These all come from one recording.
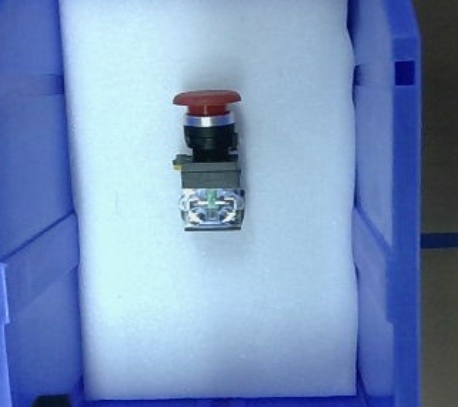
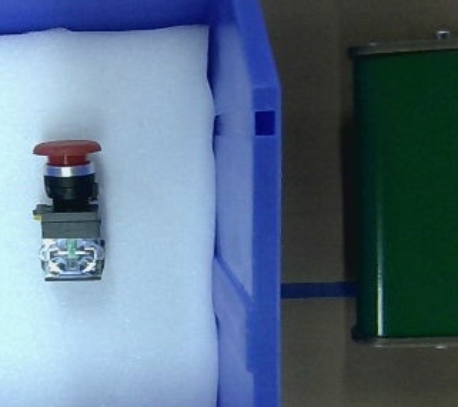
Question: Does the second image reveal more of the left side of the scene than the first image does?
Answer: No

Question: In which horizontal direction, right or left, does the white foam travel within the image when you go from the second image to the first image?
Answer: Right

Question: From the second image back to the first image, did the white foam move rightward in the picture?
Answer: Yes

